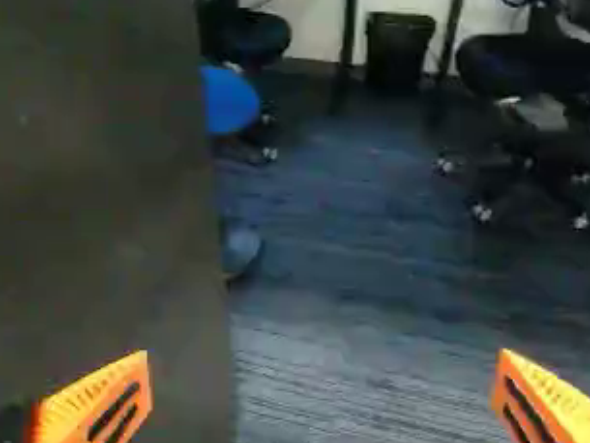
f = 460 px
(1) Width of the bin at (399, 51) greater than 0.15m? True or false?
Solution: True.
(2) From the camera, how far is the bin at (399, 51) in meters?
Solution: Roughly 2.50m.
